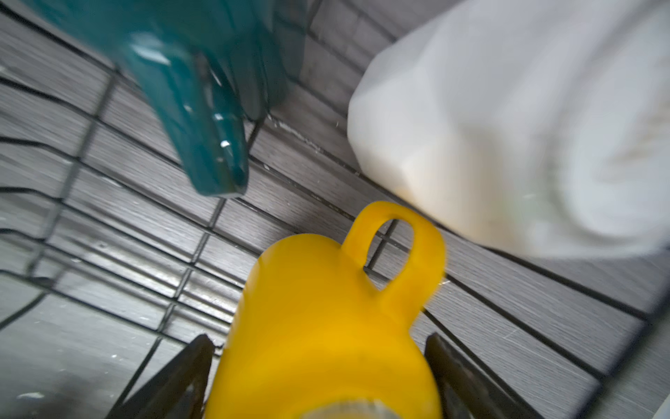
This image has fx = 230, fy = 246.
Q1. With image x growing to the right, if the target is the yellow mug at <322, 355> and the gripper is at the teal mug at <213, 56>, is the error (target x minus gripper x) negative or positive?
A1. Positive.

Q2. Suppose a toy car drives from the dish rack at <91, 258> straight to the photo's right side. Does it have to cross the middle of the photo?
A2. Yes.

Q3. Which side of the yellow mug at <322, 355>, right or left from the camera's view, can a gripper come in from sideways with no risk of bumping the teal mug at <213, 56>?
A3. Right.

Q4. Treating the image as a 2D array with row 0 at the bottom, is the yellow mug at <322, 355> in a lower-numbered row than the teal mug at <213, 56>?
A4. Yes.

